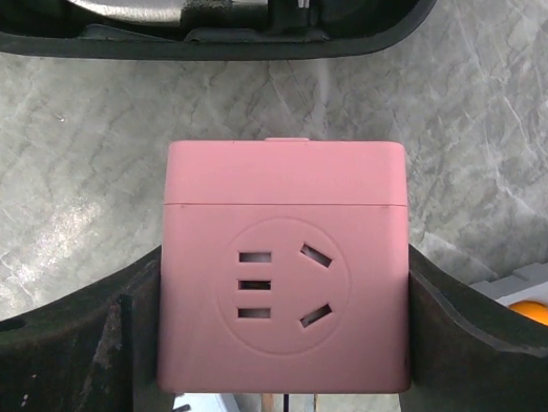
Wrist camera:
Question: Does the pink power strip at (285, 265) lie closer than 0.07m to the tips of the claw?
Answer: yes

